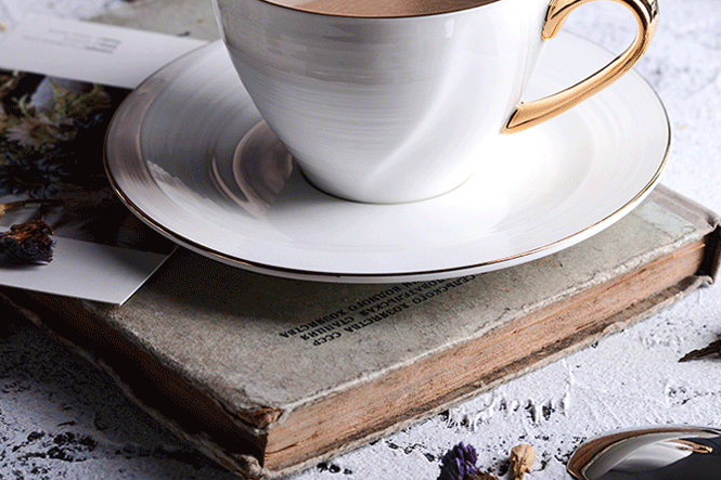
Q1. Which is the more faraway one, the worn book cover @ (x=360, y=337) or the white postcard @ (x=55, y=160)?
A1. The white postcard is the more distant one.

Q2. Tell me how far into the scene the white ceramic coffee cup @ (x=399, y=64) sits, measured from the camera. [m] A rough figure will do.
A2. That's 0.43 m.

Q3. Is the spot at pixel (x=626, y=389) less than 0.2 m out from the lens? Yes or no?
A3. No.

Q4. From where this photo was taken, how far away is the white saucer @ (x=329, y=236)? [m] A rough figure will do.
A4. 0.44 m, roughly.

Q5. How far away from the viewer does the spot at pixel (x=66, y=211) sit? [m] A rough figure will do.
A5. The spot at pixel (x=66, y=211) sits about 0.48 m away.

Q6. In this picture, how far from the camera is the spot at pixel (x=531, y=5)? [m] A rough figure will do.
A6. I'd estimate 0.45 m.

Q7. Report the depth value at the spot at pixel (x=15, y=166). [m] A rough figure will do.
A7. 0.50 m from the camera.

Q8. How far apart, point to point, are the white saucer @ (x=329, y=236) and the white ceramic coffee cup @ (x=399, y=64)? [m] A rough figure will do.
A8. About 0.05 m.

